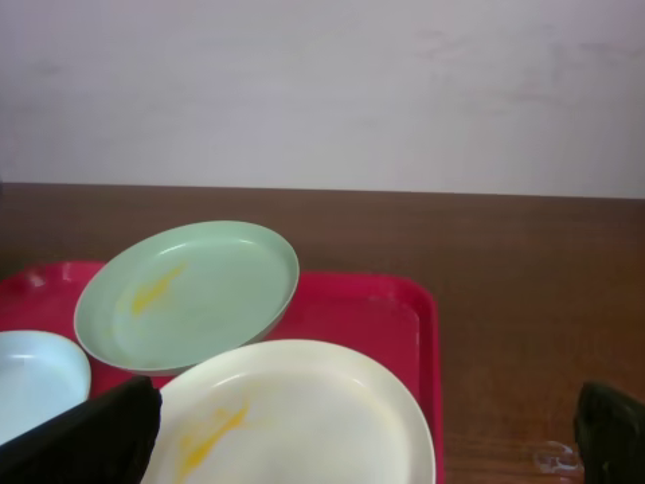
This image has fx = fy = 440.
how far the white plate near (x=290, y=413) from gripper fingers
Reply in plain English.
Straight-line range from the fingertips to the white plate near (x=290, y=413): 0.219 m.
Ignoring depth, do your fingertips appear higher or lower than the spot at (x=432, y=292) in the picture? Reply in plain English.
In the picture, the fingertips appear lower than the spot at (x=432, y=292).
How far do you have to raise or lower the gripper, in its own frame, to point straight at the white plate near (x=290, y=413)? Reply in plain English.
The gripper's vertical error to the white plate near (x=290, y=413), expressed in its own frame, is 0.156 m down.
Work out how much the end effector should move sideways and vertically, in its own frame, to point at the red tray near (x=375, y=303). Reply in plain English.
In the gripper's own frame, pointing the fingers straight at the red tray near (x=375, y=303) calls for a shift of 0.008 m right and 0.149 m down.
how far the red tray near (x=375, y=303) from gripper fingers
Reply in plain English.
Straight-line range from the fingertips to the red tray near (x=375, y=303): 0.310 m.
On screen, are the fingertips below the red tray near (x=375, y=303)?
Yes.
